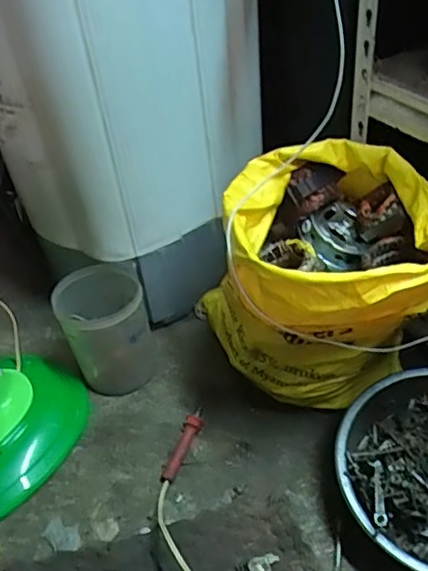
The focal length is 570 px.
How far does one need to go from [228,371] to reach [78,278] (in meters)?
0.287

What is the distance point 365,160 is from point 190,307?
0.431 meters

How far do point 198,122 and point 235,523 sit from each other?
66.3 cm

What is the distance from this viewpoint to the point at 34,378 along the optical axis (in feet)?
3.145

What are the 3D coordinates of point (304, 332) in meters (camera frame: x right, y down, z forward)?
(0.115, 0.060, 0.726)

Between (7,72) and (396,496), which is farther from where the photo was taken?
(7,72)

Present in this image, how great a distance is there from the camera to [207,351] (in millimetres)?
1000

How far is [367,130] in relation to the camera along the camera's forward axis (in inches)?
32.82

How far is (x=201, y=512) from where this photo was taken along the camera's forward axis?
2.622 feet

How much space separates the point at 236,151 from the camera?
1.076m

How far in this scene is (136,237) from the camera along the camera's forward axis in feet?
3.658

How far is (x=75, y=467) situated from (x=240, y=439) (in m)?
0.256

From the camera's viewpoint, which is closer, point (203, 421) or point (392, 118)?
point (392, 118)

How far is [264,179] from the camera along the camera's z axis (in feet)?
2.447

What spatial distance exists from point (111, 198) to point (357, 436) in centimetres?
59.4

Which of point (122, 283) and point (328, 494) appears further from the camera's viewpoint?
point (122, 283)

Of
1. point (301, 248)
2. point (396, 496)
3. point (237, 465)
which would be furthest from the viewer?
point (237, 465)

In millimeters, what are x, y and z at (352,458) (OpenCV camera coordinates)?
(184, 229, 743)

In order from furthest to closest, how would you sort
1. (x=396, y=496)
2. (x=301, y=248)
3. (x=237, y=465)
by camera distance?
(x=237, y=465), (x=301, y=248), (x=396, y=496)

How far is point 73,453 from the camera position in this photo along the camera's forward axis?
2.905 feet

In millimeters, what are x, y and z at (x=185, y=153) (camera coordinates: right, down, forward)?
(-52, -239, 1056)

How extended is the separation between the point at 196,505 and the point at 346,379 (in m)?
0.283

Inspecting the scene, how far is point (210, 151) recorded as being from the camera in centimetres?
106.7
